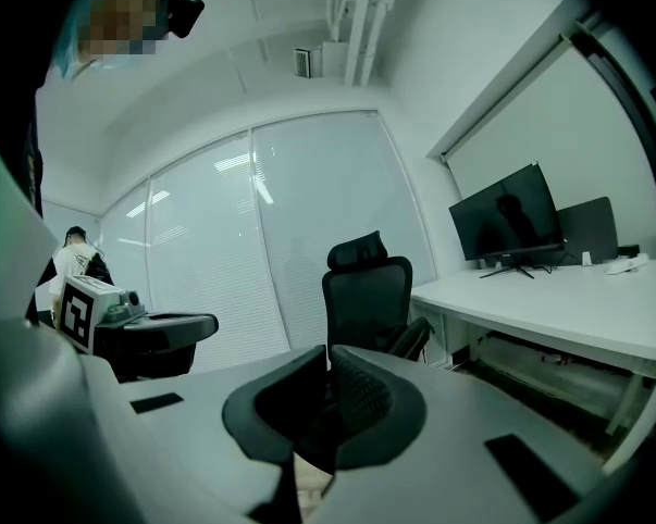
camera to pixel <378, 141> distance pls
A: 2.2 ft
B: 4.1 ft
B

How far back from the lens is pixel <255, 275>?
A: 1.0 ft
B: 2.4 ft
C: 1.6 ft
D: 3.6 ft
D

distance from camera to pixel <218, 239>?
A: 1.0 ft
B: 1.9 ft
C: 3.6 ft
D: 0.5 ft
C

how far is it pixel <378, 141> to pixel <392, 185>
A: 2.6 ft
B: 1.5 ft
B

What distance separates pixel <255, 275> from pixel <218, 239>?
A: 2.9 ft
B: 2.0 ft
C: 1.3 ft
C

